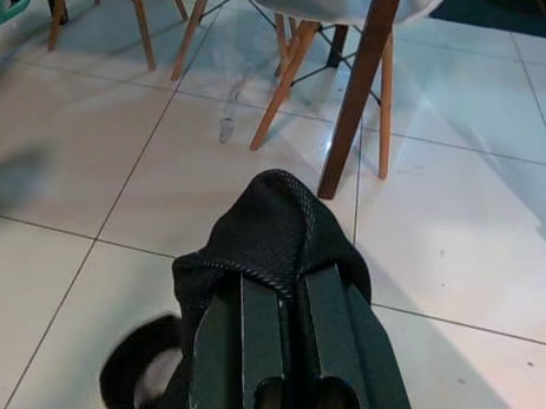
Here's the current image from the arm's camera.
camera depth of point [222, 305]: 0.082 metres.
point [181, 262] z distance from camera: 0.111 metres.
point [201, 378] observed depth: 0.072 metres.
